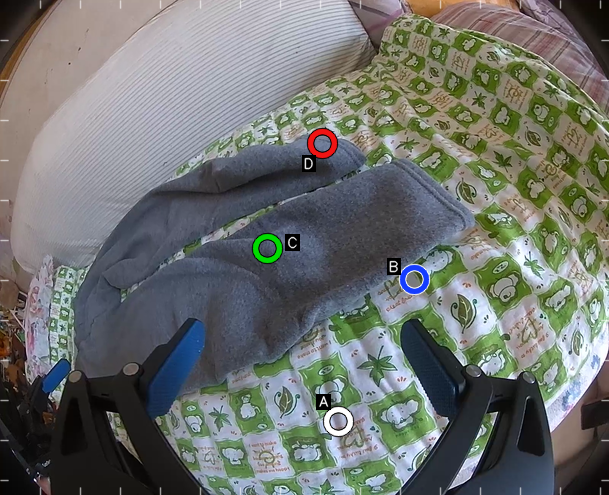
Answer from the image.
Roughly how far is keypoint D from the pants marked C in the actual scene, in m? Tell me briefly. Straight line: 0.128 meters.
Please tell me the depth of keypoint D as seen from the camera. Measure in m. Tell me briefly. Around 0.236 meters.
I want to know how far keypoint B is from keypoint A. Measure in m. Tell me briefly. ~0.125 meters
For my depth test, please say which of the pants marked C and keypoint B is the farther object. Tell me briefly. Farther: the pants marked C
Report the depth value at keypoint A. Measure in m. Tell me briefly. Keypoint A sits about 0.141 meters away.
